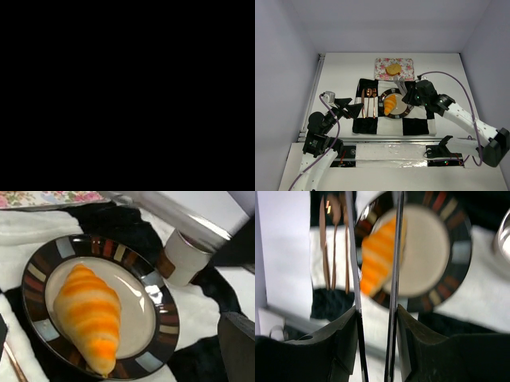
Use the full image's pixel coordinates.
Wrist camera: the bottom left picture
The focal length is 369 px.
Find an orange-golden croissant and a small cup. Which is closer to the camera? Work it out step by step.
Orange-golden croissant: pixel (88, 312), depth ≈ 41.9 cm
Small cup: pixel (185, 254), depth ≈ 54.3 cm
Comparison: 41.9 < 54.3
Answer: orange-golden croissant
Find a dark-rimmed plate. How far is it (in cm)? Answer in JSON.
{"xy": [164, 322], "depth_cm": 51.2}
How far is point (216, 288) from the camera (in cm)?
61.5
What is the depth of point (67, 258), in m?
0.51
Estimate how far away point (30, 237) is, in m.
0.50
